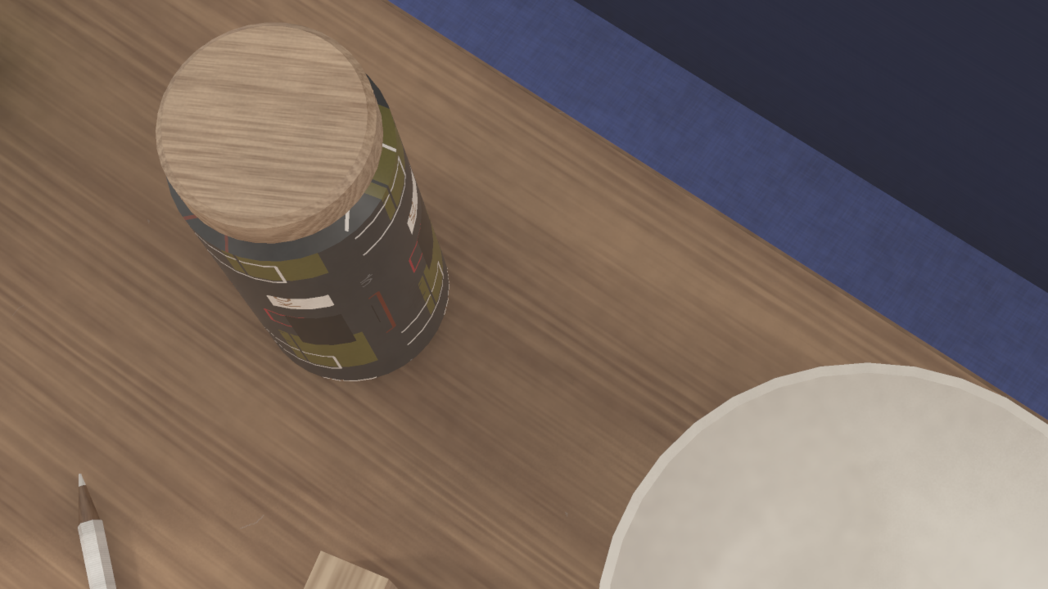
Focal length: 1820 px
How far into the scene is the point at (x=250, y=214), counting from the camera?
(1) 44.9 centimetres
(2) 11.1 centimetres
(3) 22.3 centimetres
(1)
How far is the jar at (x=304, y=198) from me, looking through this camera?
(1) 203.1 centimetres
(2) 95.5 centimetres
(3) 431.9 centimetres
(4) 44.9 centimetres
(4)
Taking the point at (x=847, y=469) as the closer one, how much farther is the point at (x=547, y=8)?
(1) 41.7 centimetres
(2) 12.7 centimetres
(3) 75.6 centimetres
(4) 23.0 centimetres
(3)
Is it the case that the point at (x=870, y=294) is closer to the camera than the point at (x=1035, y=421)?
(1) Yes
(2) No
(2)
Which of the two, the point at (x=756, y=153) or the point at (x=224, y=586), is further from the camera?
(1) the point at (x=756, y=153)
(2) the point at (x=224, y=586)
(1)
